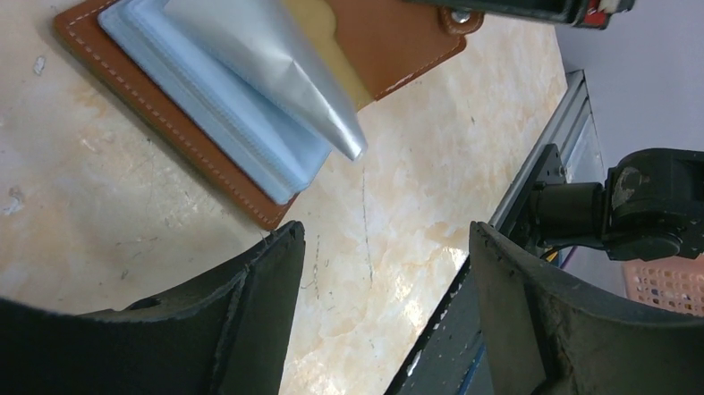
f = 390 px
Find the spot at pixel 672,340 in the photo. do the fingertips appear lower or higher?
Higher.
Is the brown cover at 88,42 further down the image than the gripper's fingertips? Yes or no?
No.
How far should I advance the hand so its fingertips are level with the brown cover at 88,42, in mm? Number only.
32
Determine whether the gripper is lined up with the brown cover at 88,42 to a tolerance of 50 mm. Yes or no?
No.
